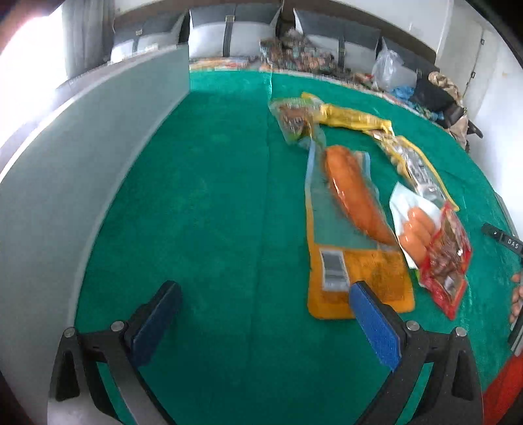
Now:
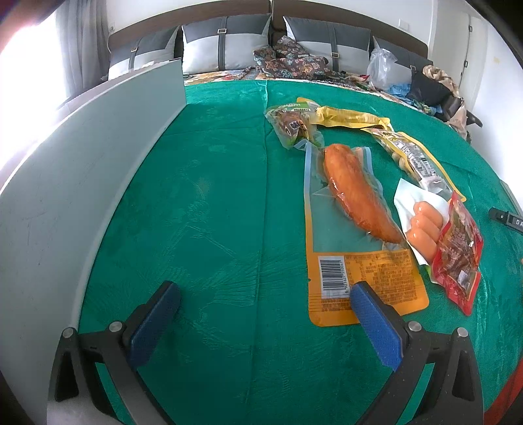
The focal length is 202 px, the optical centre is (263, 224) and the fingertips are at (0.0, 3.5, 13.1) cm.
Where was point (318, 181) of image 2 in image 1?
[319, 178]
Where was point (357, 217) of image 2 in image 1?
[355, 217]
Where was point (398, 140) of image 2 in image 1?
[398, 145]
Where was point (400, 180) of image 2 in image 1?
[396, 184]
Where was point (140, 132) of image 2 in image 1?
[143, 117]
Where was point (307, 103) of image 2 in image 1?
[311, 99]
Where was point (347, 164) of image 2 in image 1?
[348, 166]
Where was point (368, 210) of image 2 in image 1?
[365, 211]
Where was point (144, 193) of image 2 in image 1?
[145, 180]
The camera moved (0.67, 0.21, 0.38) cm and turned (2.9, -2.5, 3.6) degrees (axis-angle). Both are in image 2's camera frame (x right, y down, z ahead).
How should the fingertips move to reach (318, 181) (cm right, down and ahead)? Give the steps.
Match in image 1: (319, 178)
Lens distortion: small
Without the rotation = (319, 178) rotated by (-2.9, 2.5, -3.6) degrees = (325, 184)
Shift in x = 325 − 318 = 7 px, too small to triangulate
Estimated depth ≈ 16.8 cm
Right of the camera ≈ 4.7 cm
Down from the camera ≈ -3.7 cm
From the fingertips = (right, down, depth) − fingertips = (4.7, -3.7, 16.8) − (0.0, 3.5, 13.1) = (4.7, -7.2, 3.7) cm
Between the fingers? no
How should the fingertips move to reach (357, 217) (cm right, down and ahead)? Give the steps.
Match in image 1: (355, 217)
Lens distortion: small
Without the rotation = (355, 217) rotated by (-2.9, 2.5, -3.6) degrees = (365, 221)
Shift in x = 365 − 357 = 8 px, too small to triangulate
Estimated depth ≈ 13.9 cm
Right of the camera ≈ 6.9 cm
Down from the camera ≈ -0.5 cm
From the fingertips = (right, down, depth) − fingertips = (6.9, -0.5, 13.9) − (0.0, 3.5, 13.1) = (6.9, -4.0, 0.8) cm
Between the fingers? no
